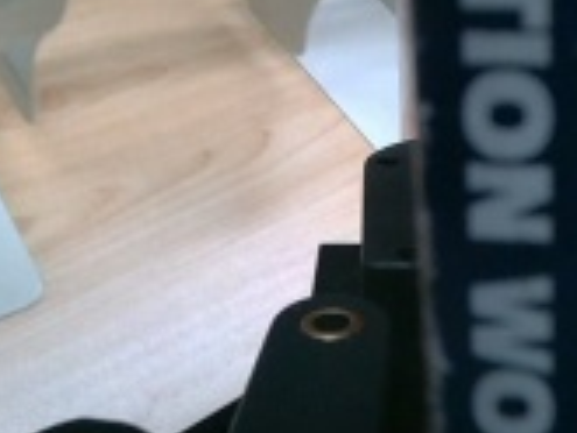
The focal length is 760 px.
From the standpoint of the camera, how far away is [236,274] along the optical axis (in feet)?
1.04

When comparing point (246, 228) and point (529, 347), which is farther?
point (246, 228)

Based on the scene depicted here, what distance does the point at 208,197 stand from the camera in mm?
337

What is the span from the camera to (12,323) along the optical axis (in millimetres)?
282

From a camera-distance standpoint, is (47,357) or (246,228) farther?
(246,228)

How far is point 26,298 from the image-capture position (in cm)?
28.9

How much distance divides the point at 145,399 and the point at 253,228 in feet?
0.29

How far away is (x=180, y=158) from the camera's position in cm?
34.8

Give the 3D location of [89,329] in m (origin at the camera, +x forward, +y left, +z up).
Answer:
(0.288, 0.071, -0.040)

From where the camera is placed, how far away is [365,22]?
17.48 inches

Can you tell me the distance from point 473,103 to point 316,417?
0.03 meters

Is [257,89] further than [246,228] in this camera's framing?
Yes

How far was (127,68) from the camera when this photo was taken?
375mm

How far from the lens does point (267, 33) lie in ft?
1.37

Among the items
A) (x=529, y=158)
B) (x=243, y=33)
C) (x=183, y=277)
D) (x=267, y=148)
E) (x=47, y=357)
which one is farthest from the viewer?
(x=243, y=33)

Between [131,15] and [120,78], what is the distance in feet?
0.16

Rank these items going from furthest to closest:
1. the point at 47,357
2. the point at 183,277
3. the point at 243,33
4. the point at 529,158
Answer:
the point at 243,33
the point at 183,277
the point at 47,357
the point at 529,158

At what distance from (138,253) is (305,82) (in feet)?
0.46

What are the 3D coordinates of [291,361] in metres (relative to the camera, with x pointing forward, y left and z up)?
(0.071, -0.001, -0.013)

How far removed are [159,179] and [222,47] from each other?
0.327 ft

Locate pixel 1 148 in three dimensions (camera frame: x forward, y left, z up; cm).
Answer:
(32.8, 11.7, 2.9)

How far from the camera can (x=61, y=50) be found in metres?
0.37
